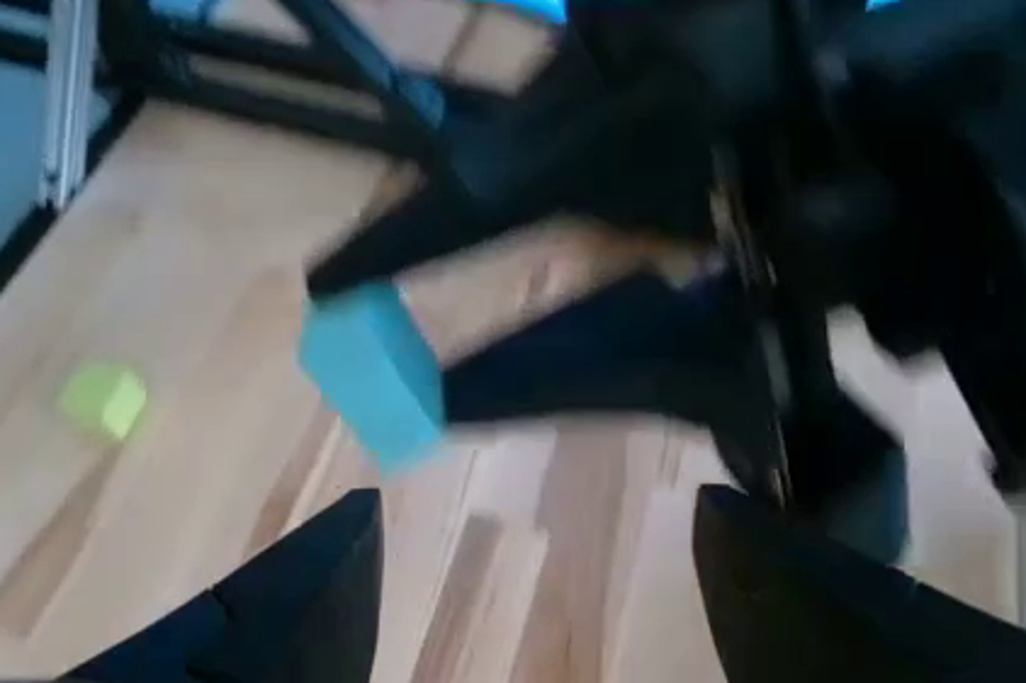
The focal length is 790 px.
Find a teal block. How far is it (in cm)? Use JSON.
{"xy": [368, 358], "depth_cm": 14.9}
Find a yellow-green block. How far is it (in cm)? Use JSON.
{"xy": [103, 394], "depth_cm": 41.9}
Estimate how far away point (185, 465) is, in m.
0.42
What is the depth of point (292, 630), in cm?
6.9
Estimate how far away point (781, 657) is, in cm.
8.1
